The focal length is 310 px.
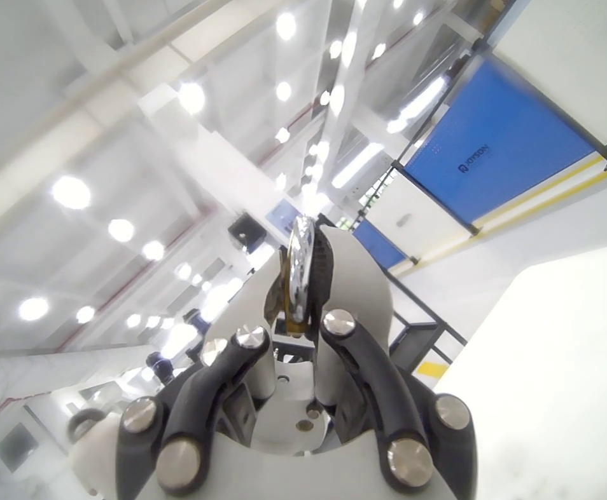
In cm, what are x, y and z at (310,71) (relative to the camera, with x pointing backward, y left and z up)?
(-459.8, -9.1, 268.1)

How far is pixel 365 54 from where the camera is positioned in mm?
4564

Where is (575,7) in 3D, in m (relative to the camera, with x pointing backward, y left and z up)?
(-1.429, -1.381, 1.235)

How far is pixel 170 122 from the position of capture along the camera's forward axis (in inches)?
115.60

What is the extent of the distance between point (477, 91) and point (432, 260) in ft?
6.80

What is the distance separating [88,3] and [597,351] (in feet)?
11.92

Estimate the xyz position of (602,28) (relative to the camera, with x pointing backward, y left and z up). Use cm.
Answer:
(-141.0, -151.4, 112.4)

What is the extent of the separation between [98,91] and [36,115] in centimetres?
59.7

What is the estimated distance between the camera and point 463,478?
61 millimetres

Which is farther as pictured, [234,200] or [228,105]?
[228,105]

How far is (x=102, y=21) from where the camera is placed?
255.1cm

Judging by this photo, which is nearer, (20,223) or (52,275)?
(20,223)

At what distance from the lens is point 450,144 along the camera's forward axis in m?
2.58

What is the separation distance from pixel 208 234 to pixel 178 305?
168.2 centimetres

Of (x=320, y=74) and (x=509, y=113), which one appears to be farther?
(x=320, y=74)

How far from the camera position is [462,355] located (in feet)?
1.84

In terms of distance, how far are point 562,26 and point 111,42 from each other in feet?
11.35

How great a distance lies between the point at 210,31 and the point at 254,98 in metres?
1.27

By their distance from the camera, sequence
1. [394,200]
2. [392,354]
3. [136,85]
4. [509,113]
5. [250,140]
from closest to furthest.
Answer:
[392,354] → [509,113] → [136,85] → [394,200] → [250,140]

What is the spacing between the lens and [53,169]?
2510mm

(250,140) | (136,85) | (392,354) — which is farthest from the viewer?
(250,140)

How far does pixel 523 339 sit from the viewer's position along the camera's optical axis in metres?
0.46

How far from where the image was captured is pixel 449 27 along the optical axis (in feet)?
17.61
